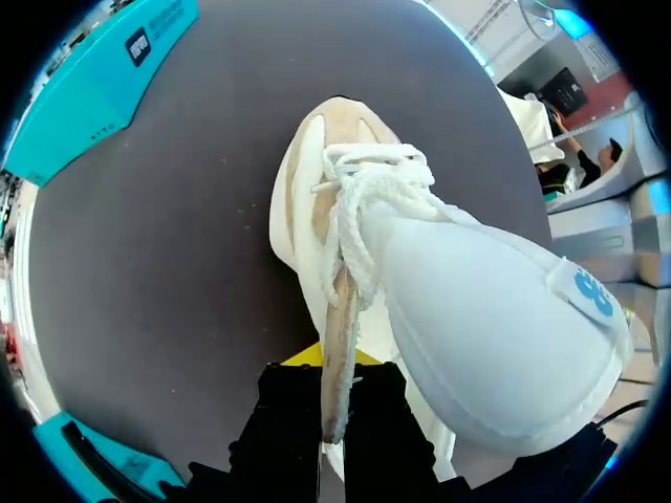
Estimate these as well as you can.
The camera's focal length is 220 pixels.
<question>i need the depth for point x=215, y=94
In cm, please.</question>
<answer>I'd say 17.1 cm.</answer>
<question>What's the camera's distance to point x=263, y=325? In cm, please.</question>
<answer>Close to 16.3 cm.</answer>
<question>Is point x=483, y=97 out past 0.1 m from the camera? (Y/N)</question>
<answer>Y</answer>
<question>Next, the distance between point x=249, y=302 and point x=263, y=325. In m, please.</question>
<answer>Roughly 0.022 m.</answer>
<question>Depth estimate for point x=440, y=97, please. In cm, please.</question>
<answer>Estimated at 22.5 cm.</answer>
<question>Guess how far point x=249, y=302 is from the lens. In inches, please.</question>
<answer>It's roughly 6.4 in from the lens.</answer>
